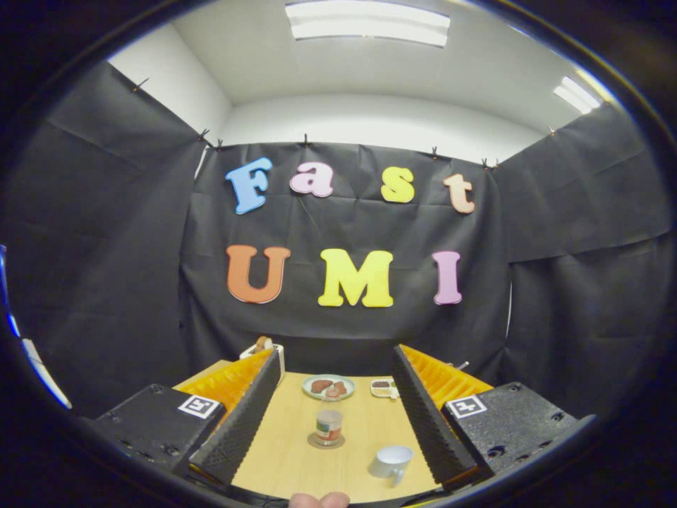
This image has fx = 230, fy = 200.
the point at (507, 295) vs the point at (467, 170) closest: the point at (507, 295)
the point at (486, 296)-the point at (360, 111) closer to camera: the point at (486, 296)
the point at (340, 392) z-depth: 0.645 metres
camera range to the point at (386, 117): 1.653 metres
